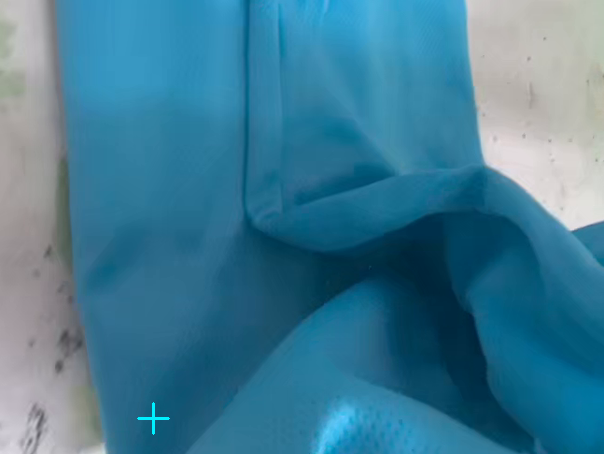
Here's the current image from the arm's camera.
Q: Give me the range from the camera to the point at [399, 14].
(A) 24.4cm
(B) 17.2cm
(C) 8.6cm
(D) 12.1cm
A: A
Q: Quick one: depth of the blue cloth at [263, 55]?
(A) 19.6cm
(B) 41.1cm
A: A
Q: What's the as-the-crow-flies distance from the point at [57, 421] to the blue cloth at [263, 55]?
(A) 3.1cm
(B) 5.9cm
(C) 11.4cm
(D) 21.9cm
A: C
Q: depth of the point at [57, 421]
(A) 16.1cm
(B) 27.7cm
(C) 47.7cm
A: A
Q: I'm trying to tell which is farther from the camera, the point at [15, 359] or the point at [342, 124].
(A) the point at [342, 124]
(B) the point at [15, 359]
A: A
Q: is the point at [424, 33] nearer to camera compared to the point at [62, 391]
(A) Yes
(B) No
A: B
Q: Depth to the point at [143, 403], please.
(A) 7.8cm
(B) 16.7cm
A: B
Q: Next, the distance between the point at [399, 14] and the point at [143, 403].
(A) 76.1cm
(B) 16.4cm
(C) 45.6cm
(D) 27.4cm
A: B
